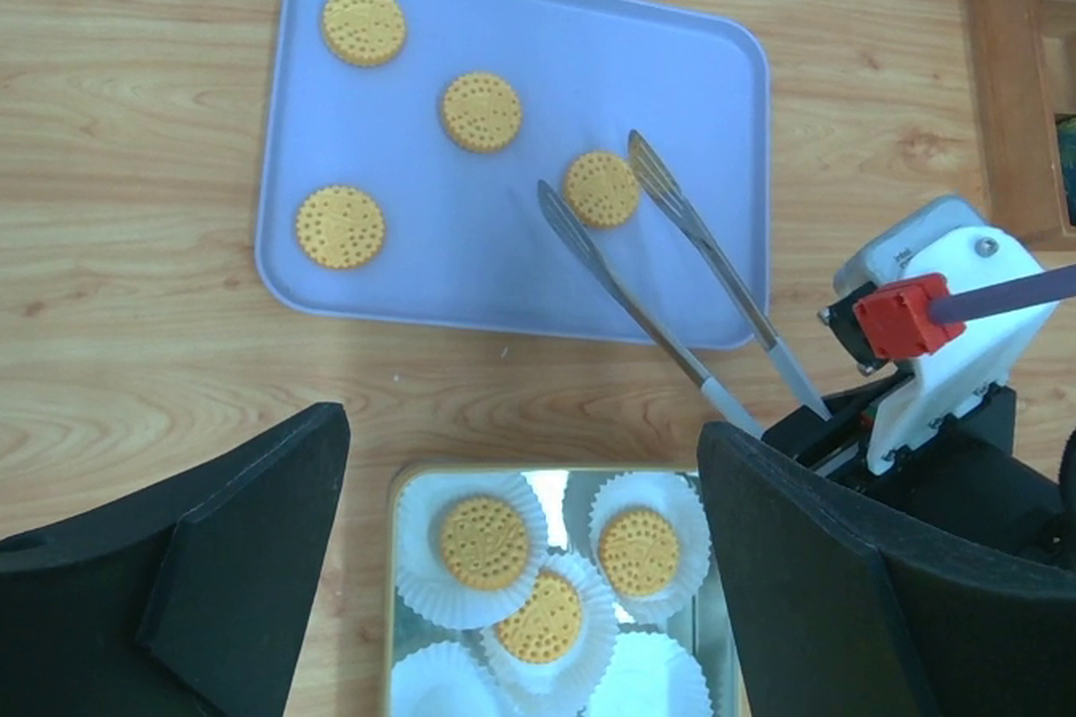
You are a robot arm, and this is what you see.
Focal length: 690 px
Query: How far off is the lilac tray @ 617,64 from whoever took this picture?
1: 63.4cm
2: 44.3cm
3: 90.8cm
Result: 2
Query: Across, is the white paper liner @ 457,605 bigger than 20cm?
1: No
2: Yes
Result: 1
Query: Report the depth value at the cookie @ 362,13.
1: 39.9cm
2: 63.7cm
Result: 1
